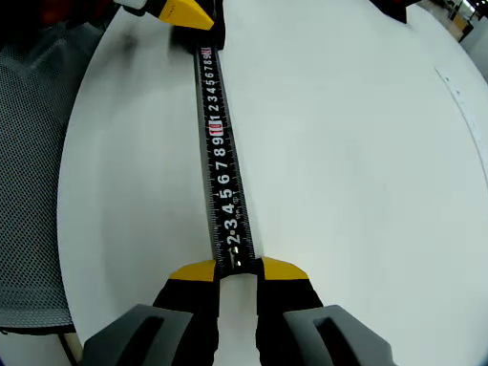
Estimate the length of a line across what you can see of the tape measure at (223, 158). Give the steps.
Physical size: about 2.3 cm
Edge pixels: (203, 162), (236, 157)
Size in pixels = sqrt((236 - 203)^2 + (162 - 157)^2) = 33 px
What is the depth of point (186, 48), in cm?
19.6
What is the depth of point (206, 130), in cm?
14.3
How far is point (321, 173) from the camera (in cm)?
14.3
